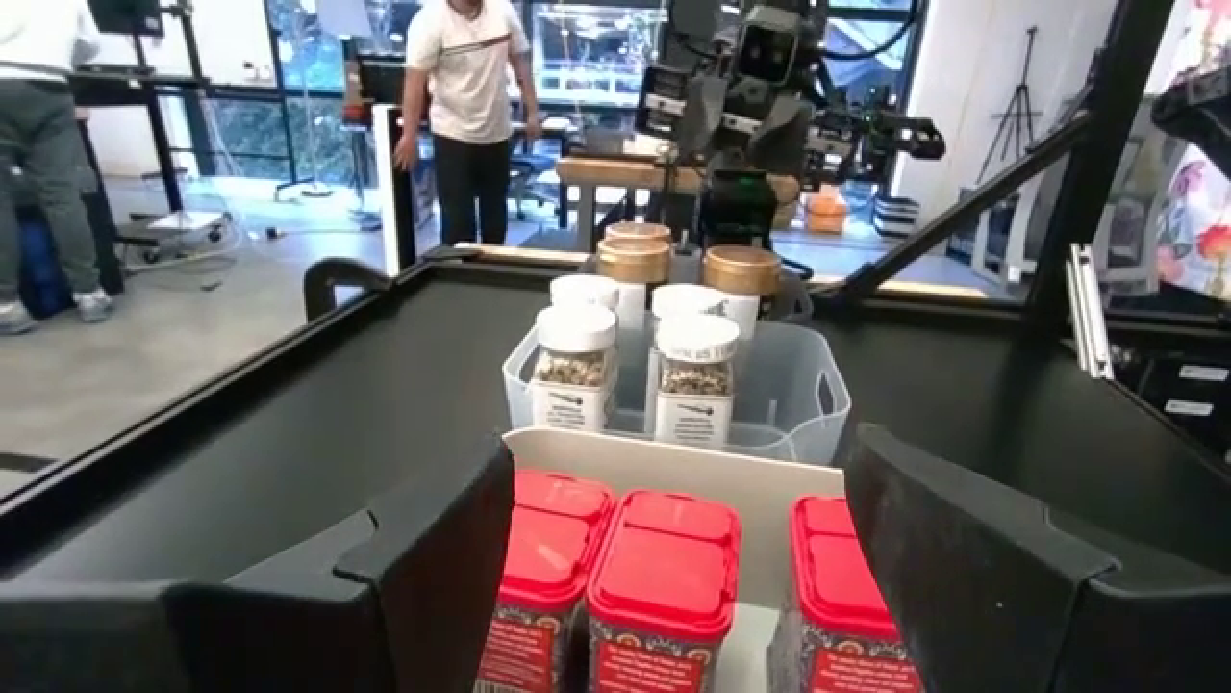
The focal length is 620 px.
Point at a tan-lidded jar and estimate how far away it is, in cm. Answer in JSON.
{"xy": [741, 268], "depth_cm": 44.8}
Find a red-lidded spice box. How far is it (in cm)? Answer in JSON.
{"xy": [660, 593], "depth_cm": 20.0}
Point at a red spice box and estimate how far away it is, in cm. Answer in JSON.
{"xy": [835, 647], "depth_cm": 19.9}
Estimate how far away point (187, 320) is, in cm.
252.2
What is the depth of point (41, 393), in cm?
199.0
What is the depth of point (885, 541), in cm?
9.1
